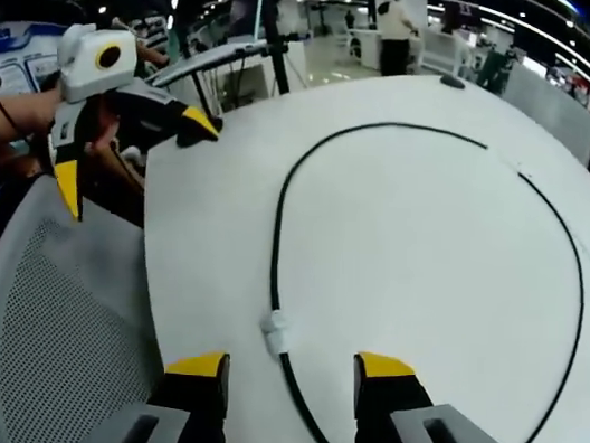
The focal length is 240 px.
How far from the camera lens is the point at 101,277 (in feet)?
0.589

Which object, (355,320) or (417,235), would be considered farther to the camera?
(417,235)

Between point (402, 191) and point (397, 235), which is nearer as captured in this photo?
point (397, 235)

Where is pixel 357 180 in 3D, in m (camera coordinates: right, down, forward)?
(0.075, -0.050, 0.278)

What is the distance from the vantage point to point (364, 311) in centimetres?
17.3

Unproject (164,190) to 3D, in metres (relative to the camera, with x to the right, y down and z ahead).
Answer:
(-0.195, -0.050, 0.317)

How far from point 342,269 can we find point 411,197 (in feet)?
0.422

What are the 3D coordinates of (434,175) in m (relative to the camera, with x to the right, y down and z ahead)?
(0.187, -0.066, 0.276)

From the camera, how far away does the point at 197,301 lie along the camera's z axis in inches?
7.61

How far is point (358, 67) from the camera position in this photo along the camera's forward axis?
11.415 feet

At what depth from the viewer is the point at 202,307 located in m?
0.189

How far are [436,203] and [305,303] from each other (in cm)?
19.1

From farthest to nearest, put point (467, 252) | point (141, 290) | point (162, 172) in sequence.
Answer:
point (162, 172) → point (141, 290) → point (467, 252)

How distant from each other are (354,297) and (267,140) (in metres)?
0.285

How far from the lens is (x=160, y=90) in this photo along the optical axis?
0.201 m

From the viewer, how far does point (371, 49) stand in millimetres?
3009

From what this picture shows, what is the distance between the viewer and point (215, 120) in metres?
0.417

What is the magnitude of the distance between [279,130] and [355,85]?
1.046 ft

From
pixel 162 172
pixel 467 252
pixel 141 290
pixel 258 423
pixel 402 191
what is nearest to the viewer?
pixel 258 423

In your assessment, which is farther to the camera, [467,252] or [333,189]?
[333,189]

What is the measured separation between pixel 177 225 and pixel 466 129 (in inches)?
21.65

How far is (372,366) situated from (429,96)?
0.658 metres

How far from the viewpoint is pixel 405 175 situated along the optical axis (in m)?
0.279
